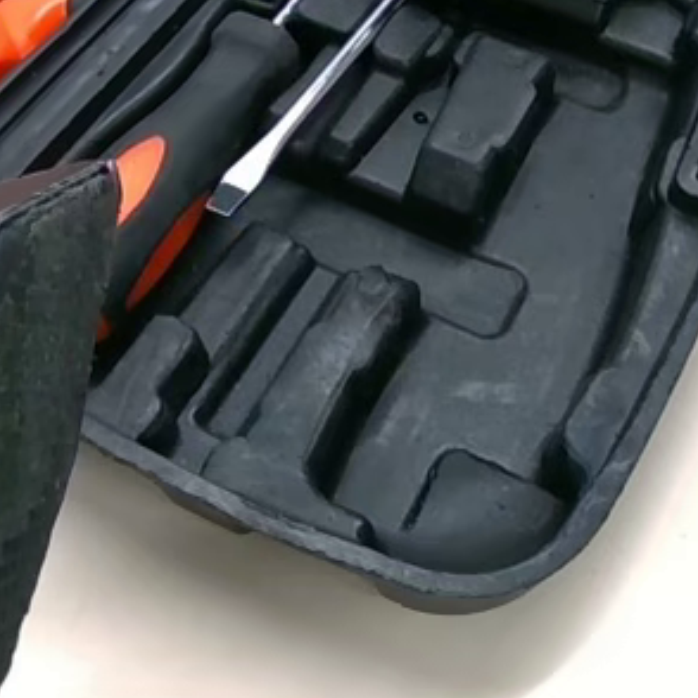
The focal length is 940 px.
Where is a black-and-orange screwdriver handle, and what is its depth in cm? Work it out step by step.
Position in the image: (176, 153)
Edge pixels: (127, 137), (210, 191)
Size in the image = sqrt((210 - 127)^2 + (191 - 137)^2) = 99 px
Physical size: about 2.1 cm
Distance from the camera = focal length * physical size / size in the image = 940 * 2.1 / 99 = 19.9 cm
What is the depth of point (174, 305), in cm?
19.9
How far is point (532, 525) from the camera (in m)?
0.176
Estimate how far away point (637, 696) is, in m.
0.168
